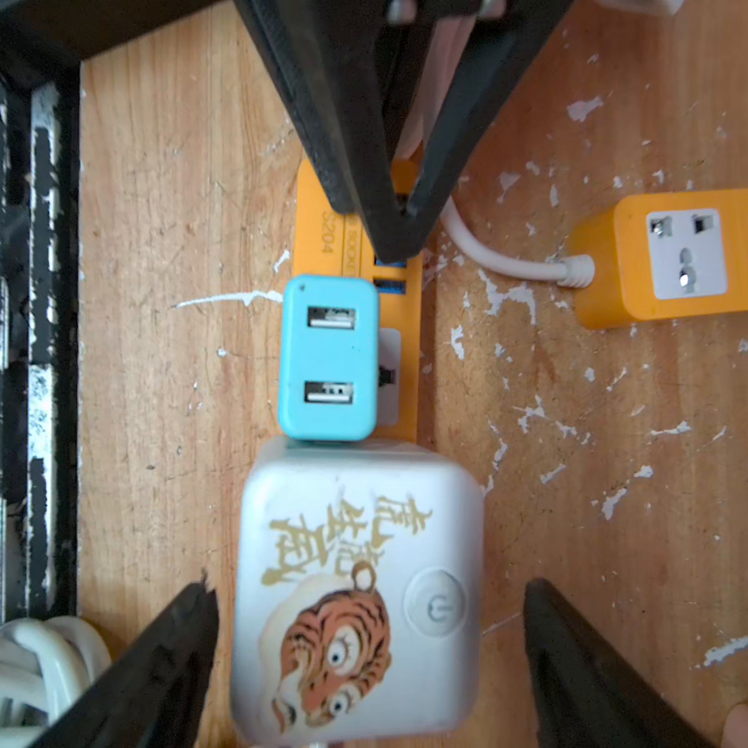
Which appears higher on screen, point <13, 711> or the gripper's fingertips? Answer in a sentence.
In the image, the gripper's fingertips appear higher than point <13, 711>.
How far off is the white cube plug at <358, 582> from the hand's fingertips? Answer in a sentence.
The white cube plug at <358, 582> lies roughly 12 mm from the fingertips.
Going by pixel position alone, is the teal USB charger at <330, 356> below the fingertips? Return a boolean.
False.
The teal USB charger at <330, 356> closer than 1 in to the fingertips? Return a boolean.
False
